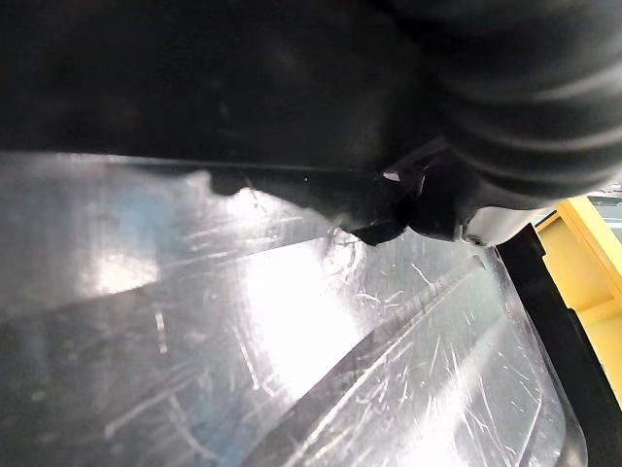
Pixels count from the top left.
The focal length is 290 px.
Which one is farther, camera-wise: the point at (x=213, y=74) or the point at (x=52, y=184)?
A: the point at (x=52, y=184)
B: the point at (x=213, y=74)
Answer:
B
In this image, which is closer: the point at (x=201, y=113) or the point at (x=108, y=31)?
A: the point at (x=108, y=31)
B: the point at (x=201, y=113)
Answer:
A
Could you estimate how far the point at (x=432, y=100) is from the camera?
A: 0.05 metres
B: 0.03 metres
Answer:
A
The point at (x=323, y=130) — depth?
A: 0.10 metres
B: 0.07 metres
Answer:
B
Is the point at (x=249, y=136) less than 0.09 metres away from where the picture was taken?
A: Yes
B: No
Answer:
A
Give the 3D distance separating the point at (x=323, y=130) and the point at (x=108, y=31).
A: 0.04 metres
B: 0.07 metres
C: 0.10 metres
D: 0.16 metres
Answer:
A
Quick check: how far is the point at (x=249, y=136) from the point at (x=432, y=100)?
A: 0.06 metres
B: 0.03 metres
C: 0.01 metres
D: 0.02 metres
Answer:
B
